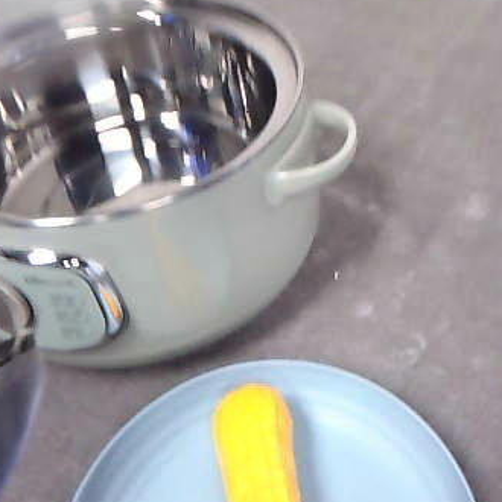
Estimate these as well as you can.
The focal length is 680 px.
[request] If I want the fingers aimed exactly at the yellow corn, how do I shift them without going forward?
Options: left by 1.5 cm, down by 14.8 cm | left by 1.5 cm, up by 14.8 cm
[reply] left by 1.5 cm, down by 14.8 cm
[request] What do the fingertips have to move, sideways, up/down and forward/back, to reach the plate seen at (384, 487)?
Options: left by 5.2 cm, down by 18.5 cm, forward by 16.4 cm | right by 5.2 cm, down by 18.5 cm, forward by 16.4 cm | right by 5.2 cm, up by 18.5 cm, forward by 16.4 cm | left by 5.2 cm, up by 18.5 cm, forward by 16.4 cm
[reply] right by 5.2 cm, down by 18.5 cm, forward by 16.4 cm
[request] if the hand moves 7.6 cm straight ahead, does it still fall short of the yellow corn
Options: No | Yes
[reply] Yes
